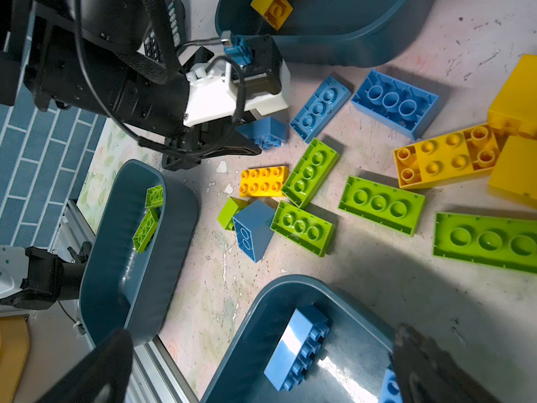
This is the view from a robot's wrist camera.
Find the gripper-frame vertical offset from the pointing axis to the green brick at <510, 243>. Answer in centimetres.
2 cm down
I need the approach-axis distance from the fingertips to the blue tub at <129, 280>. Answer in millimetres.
290 mm
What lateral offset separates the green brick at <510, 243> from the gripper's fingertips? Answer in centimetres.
17 cm right
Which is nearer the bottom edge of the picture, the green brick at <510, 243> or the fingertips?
the fingertips
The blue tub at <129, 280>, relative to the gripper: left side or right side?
left
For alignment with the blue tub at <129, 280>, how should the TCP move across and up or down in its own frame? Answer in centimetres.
22 cm left and 26 cm down
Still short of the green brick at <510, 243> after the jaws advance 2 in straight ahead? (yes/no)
yes
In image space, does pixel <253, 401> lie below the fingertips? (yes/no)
yes
